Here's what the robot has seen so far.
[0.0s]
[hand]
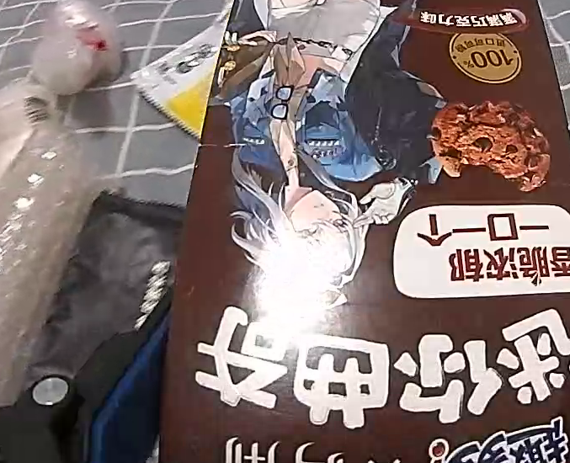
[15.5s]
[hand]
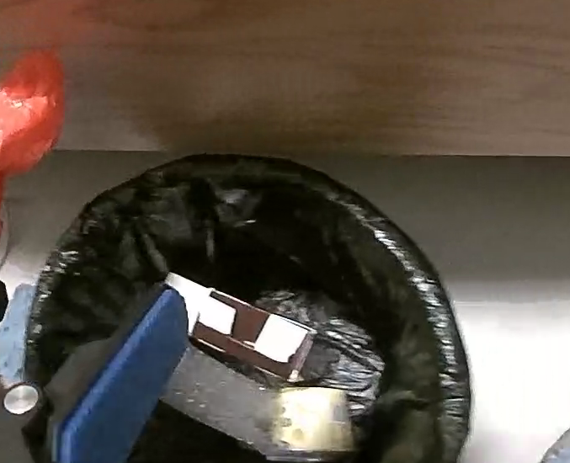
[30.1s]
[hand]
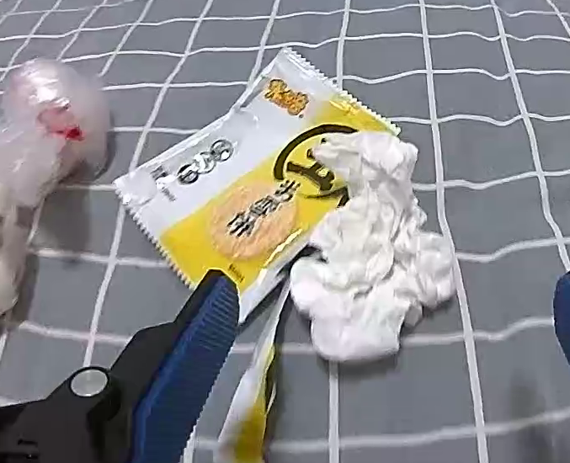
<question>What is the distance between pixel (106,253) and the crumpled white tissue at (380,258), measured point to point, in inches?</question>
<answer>roughly 4.9 in</answer>
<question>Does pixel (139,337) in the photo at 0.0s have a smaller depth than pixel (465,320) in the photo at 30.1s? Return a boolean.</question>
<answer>true</answer>
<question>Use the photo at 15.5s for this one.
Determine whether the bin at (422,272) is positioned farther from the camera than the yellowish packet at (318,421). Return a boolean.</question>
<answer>false</answer>
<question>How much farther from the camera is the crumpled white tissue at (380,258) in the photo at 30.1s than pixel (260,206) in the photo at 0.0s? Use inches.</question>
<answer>2.6 in</answer>
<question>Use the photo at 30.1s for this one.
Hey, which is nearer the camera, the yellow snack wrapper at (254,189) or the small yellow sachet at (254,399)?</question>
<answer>the small yellow sachet</answer>
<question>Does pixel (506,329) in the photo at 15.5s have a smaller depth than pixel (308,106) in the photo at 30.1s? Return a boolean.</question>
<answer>false</answer>
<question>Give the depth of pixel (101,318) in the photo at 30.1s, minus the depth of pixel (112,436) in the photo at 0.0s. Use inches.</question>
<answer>5.1 in</answer>
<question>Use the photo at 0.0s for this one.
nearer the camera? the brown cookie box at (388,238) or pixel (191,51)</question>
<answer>the brown cookie box at (388,238)</answer>
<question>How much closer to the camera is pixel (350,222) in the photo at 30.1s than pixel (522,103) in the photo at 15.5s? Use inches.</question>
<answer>1.6 in</answer>
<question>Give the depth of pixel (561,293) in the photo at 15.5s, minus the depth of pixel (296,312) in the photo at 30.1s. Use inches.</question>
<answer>11.4 in</answer>
